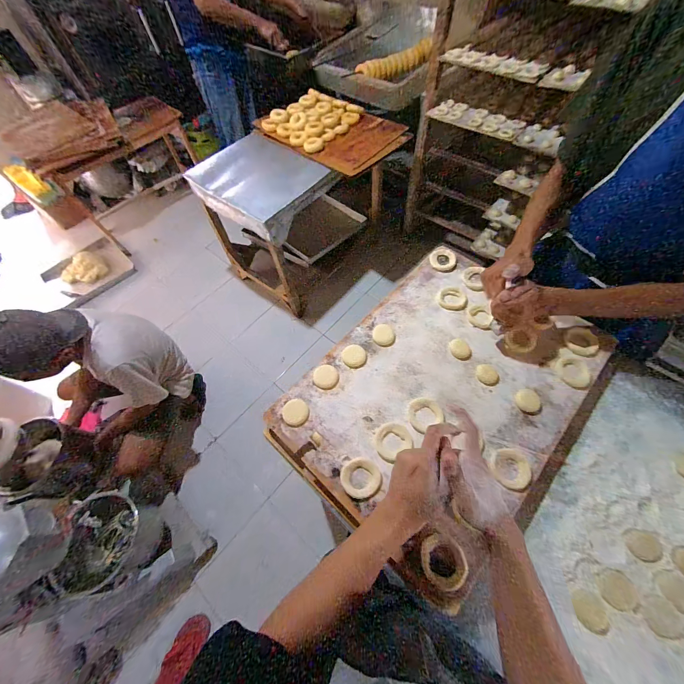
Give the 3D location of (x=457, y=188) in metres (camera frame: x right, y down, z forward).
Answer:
(0.664, -0.884, 1.703)

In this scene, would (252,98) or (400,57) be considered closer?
(400,57)

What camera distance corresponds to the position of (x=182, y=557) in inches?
48.19

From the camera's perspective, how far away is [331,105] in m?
1.531

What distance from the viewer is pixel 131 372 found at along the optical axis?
107.9 centimetres

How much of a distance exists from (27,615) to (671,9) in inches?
76.95

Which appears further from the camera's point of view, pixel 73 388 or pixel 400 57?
pixel 400 57

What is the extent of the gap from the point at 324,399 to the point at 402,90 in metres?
1.884

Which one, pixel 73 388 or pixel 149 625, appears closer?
pixel 149 625

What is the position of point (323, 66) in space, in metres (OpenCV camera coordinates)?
(-0.120, -1.800, 1.939)

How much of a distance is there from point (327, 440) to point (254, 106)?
231.9cm

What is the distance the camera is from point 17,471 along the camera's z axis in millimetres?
1038

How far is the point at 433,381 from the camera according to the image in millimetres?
588

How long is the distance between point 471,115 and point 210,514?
7.374 feet

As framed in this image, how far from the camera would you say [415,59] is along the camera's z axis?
1612 mm

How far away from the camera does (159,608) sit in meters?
1.175

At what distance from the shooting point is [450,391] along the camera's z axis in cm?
57.3

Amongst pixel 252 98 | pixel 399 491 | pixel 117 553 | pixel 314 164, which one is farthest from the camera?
pixel 252 98

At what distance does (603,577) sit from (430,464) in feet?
1.192

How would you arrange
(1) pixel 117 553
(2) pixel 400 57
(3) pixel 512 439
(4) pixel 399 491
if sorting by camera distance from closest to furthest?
(4) pixel 399 491 < (3) pixel 512 439 < (1) pixel 117 553 < (2) pixel 400 57

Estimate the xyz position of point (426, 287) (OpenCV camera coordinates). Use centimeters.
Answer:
(20.0, -12.9, 70.2)

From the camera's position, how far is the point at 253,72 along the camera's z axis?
185.2 cm

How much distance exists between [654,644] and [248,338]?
5.957ft
